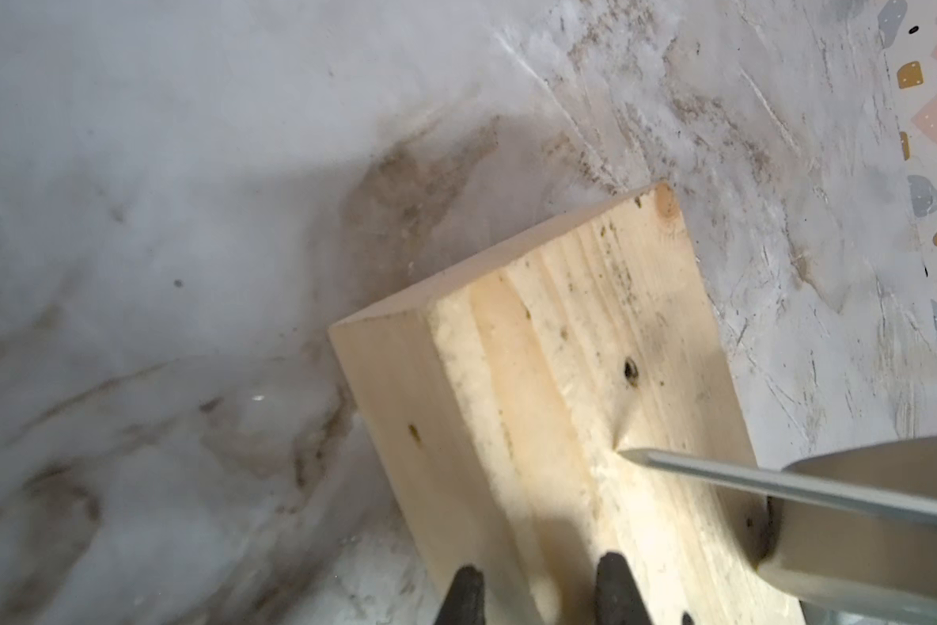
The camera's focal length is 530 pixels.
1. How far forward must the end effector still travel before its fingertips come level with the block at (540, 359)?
It's 1.4 cm.
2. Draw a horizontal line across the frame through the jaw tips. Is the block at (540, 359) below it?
No.
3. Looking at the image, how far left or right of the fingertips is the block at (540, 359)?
About 0.4 cm right, I think.
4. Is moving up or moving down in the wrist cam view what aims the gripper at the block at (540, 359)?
Up, as the camera sees it.
